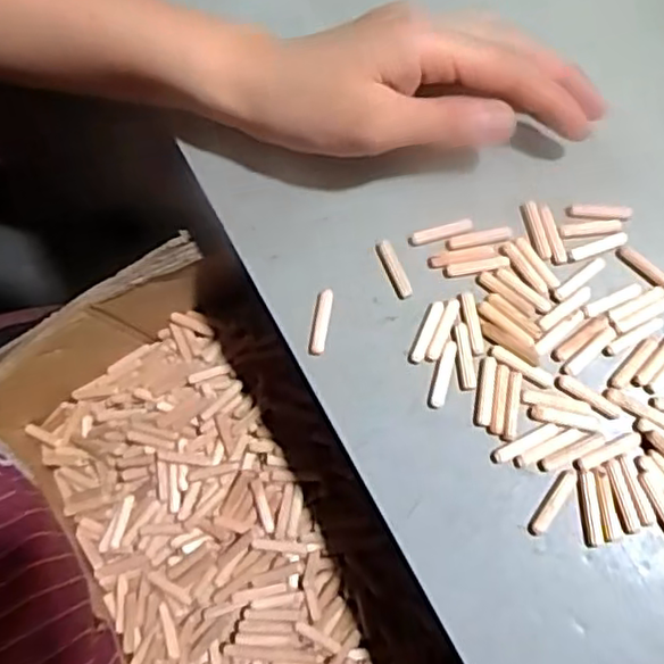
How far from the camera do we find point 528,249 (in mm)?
330

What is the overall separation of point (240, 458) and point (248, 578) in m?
0.06

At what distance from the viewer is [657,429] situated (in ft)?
1.00

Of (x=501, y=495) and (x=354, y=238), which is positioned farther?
(x=354, y=238)

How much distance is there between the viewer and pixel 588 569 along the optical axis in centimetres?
30.0

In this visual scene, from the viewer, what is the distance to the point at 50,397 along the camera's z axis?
1.560 ft

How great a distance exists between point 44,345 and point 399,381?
21.6 centimetres

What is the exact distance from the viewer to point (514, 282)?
326 mm

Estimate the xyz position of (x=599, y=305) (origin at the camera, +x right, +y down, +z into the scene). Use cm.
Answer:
(12.4, -1.4, 32.0)

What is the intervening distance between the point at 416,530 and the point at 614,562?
3.23 inches

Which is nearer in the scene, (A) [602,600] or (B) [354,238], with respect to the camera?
(A) [602,600]

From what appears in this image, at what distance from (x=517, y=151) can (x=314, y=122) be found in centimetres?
11.1

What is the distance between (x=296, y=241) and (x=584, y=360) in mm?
146

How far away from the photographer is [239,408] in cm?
43.4

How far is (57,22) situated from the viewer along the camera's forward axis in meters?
0.32

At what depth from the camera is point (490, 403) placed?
317mm

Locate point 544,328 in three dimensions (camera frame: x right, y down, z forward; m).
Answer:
(0.097, -0.003, 0.320)

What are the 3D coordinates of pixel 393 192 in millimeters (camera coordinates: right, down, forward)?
(32, -70, 346)

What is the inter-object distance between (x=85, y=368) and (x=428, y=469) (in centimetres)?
24.8

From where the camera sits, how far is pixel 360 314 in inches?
13.26
